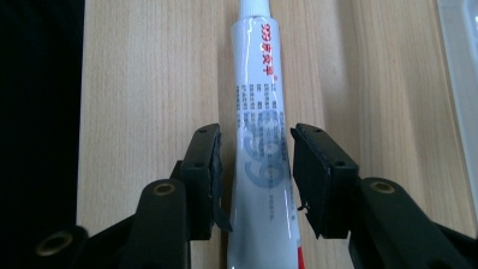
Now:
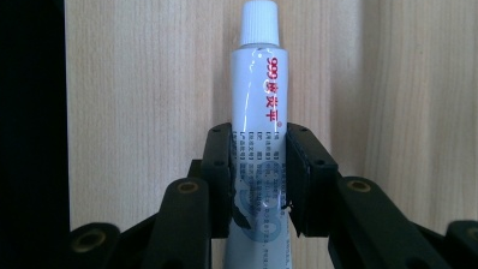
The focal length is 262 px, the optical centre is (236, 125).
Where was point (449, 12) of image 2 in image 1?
[411, 29]
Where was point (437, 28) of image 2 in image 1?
[404, 41]
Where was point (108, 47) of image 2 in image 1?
[122, 64]
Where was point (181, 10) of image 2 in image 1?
[188, 31]
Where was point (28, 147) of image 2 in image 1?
[37, 160]
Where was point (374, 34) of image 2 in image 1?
[353, 47]
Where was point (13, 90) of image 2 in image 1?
[28, 107]
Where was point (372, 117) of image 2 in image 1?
[361, 116]
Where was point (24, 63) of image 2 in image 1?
[41, 81]
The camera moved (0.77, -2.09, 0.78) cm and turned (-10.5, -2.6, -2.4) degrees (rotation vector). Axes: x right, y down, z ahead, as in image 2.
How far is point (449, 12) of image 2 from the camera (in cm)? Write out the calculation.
Match in image 1: (411, 29)
Lens distortion: small
Corrected for the turn = (411, 29) rotated by (10.5, 2.6, 2.4) degrees = (451, -26)
Parallax in y = -26 − 12 = -38 px
Pixels from centre = -26 − 125 = -151 px
Depth = (focal length × move down − pixels from centre × move ahead) ÷ parallax = (262 × (-2.09) − (-151) × 0.78) ÷ (-38) = (-547.58 − (-117.78)) ÷ (-38) = -429.8 ÷ (-38) = 11.3 cm
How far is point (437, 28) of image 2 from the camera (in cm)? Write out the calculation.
Match in image 1: (404, 41)
Lens distortion: small
Corrected for the turn = (404, 41) rotated by (10.5, 2.6, 2.4) degrees = (441, -11)
Parallax in y = -11 − 28 = -39 px
Pixels from centre = -11 − 125 = -136 px
Depth = (focal length × move down − pixels from centre × move ahead) ÷ parallax = (262 × (-2.09) − (-136) × 0.78) ÷ (-39) = (-547.58 − (-106.08)) ÷ (-39) = -441.5 ÷ (-39) = 11.3 cm
